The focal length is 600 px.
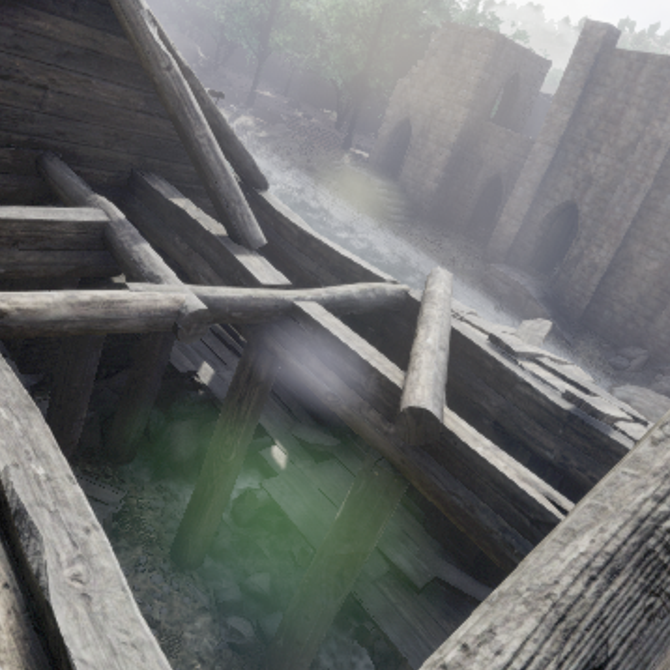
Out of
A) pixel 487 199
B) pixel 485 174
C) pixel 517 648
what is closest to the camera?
pixel 517 648

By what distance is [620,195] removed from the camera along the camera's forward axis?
26.3 metres

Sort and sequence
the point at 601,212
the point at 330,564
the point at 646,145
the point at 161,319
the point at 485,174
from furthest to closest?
the point at 485,174 → the point at 601,212 → the point at 646,145 → the point at 330,564 → the point at 161,319

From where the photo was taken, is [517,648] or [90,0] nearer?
[517,648]

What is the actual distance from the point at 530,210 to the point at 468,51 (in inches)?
393

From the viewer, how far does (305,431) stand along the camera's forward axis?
10.7 metres

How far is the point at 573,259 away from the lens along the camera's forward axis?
2847 cm

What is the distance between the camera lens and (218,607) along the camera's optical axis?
31.2ft

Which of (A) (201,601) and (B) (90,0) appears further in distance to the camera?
(A) (201,601)

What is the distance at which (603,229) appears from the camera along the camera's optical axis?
26929 mm

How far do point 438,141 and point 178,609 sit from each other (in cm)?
3000

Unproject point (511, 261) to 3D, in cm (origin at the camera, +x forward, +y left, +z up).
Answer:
(3099, -927, 400)

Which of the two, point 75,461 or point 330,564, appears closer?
point 330,564

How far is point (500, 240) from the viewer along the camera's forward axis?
1221 inches

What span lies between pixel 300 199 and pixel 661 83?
18493mm

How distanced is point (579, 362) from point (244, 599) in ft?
64.8

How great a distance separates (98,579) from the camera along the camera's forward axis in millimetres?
3248

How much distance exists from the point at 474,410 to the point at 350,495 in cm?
266

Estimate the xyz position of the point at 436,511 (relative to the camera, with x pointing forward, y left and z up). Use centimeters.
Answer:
(954, -157, -265)

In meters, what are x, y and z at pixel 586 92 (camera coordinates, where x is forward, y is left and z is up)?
(27.50, -12.10, 11.70)

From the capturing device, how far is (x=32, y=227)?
22.4ft

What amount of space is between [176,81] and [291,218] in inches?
147

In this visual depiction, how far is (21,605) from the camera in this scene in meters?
3.14
